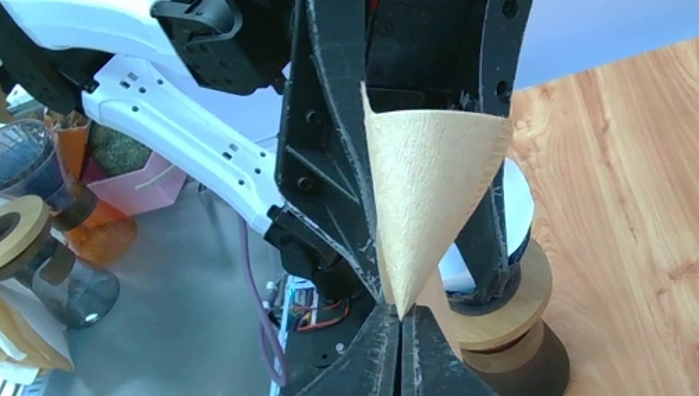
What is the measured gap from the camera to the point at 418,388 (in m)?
0.09

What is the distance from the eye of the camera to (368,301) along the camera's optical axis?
62.3 cm

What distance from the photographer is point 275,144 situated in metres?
0.90

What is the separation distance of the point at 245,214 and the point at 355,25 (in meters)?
0.36

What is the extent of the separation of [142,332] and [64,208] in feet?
0.66

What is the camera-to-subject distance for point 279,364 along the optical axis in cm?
62.6

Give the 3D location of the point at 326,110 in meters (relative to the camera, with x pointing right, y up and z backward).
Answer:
(-0.008, 0.034, -0.242)

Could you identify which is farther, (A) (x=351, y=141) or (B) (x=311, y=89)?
(B) (x=311, y=89)

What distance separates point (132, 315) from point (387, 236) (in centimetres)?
72.4

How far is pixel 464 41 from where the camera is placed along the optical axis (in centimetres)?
24.8

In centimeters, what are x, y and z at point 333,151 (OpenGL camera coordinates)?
(-0.6, 1.8, -24.4)

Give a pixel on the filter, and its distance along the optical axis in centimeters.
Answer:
(430, 174), 12.8 centimeters

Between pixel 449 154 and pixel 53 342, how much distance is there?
2.487 feet

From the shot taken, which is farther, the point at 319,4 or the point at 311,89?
the point at 311,89

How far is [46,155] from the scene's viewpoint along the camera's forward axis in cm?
79.3

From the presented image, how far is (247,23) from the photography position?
13.24 inches

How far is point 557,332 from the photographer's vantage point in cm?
51.8

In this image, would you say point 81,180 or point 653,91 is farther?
point 81,180
